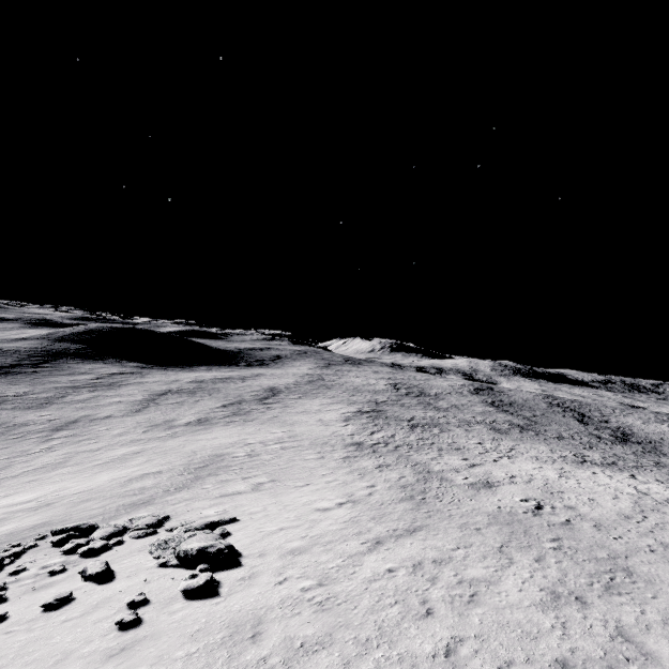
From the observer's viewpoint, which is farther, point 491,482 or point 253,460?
point 253,460

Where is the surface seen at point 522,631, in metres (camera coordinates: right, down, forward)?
(4.22, 6.69, 7.62)

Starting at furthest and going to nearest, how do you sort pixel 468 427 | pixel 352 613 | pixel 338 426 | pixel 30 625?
pixel 468 427
pixel 338 426
pixel 30 625
pixel 352 613

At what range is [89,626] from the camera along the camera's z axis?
850 cm

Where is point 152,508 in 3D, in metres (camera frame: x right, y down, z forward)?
(-9.60, 9.32, 17.93)

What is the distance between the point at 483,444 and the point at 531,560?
27.3m

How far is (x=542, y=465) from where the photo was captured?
28401mm

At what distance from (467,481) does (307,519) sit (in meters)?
11.6

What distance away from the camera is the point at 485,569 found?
1035cm

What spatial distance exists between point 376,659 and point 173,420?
141 feet

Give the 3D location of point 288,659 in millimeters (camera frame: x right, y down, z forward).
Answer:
(-934, 6645, 6873)

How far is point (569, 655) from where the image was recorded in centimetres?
692

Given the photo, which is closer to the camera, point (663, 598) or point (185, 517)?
point (663, 598)

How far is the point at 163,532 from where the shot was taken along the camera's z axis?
47.8 ft

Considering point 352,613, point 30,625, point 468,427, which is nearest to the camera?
point 352,613

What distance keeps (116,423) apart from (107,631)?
133ft

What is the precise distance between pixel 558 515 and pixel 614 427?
59.7 meters

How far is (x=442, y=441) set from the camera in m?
36.4

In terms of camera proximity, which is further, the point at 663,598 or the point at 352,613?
the point at 663,598

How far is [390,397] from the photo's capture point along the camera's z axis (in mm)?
66355

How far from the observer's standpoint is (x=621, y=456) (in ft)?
129

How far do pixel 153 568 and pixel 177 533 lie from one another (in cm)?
205

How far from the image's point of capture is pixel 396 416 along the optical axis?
164ft
